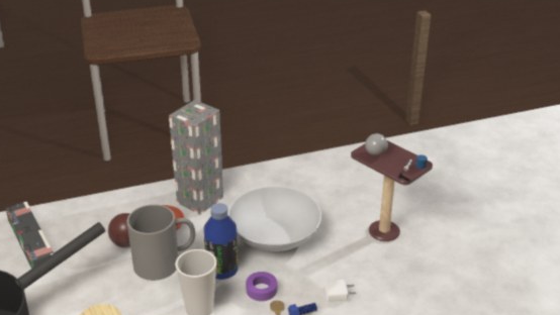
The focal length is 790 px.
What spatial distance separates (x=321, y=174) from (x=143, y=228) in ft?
1.431

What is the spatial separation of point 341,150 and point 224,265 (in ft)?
1.582

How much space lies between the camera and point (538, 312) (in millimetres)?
1371

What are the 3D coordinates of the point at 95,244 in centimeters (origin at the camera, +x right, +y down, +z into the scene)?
(-35.6, 16.9, 150.8)

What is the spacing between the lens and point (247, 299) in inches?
54.75

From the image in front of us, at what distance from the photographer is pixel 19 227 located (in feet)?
4.918

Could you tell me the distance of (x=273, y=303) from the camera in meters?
1.378

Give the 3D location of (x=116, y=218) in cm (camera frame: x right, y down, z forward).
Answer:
(-30.8, 11.5, 147.3)

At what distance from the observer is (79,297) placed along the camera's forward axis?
1391 mm

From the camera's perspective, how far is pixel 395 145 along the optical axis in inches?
58.22

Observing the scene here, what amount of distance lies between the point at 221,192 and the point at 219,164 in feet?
0.238

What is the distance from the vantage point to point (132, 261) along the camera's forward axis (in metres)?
1.435

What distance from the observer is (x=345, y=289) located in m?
1.388

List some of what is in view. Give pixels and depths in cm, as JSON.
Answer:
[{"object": "bolt", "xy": [300, 310], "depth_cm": 134.5}, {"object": "ball", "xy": [376, 144], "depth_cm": 142.4}, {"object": "box", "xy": [28, 233], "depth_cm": 148.4}, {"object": "plug", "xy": [337, 290], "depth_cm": 138.6}]
